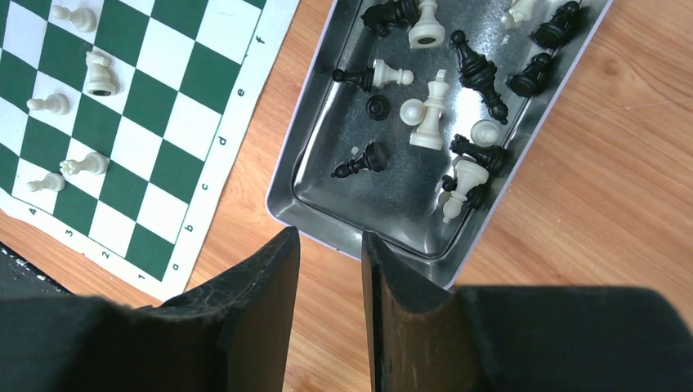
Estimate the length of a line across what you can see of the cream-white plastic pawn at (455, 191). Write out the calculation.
Real size ≈ 3.2 cm
Edge pixels: (442, 207), (478, 164)
Apparent size = √((478 - 442)² + (207 - 164)²) = 56 px
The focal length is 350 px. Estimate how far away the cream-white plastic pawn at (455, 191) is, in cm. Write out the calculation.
Depth = focal length · real size / apparent size = 350 · 3.2 / 56 = 20.0 cm
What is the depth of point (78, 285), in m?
0.307
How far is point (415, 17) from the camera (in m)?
0.199
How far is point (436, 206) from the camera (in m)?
0.228
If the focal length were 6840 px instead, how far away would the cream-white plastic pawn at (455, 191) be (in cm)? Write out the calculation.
Depth = focal length · real size / apparent size = 6840 · 3.2 / 56 = 390.9 cm
